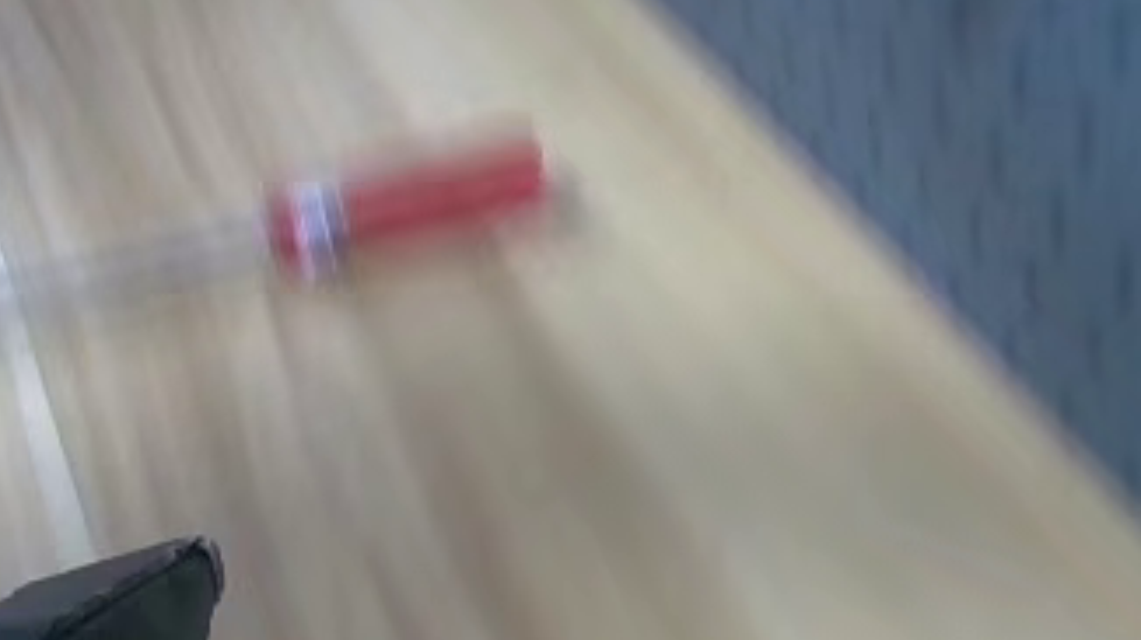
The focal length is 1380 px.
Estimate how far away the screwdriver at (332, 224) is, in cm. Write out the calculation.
True size: about 15.2 cm
Endpoints: (53, 304), (544, 165)
Size in the image = sqrt((544 - 53)^2 + (304 - 165)^2) = 510 px
Distance from the camera = focal length * true size / size in the image = 1380 * 15.2 / 510 = 41.1 cm
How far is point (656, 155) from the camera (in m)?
0.443
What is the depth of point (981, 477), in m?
0.349
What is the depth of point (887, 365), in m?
0.377
